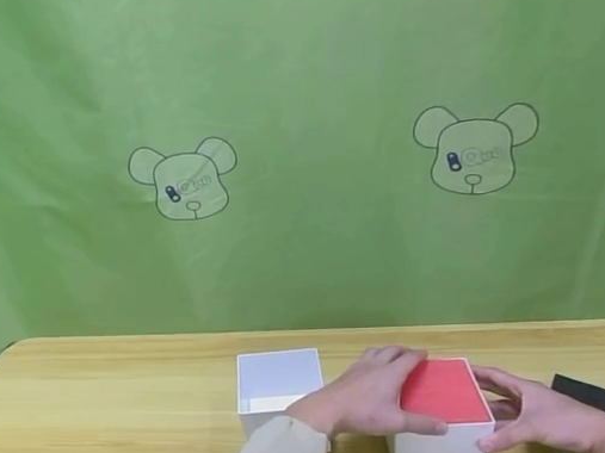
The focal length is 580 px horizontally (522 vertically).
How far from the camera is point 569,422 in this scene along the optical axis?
0.546 meters

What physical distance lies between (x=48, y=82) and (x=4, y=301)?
15.09 inches

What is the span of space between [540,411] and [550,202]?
26.4 centimetres

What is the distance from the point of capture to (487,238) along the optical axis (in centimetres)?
72.7

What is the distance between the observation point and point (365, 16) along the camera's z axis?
573mm

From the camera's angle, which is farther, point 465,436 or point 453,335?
point 453,335

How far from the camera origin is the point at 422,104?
2.056ft

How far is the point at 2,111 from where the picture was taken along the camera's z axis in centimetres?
59.4

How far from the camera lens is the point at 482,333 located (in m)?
0.789

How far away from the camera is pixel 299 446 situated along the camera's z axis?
45.5 cm

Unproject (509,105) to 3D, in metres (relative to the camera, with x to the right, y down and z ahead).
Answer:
(0.205, -0.136, 0.625)

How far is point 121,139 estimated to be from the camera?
2.040ft

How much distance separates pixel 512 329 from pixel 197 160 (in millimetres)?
474

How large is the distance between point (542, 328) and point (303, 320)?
11.91 inches

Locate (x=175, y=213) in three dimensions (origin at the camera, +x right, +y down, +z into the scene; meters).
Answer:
(-0.155, -0.017, 0.684)

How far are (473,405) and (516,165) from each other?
287 millimetres

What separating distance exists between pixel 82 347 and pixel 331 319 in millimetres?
364

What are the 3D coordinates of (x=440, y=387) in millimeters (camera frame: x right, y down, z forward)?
(134, 177, 596)

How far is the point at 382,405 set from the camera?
0.528 m
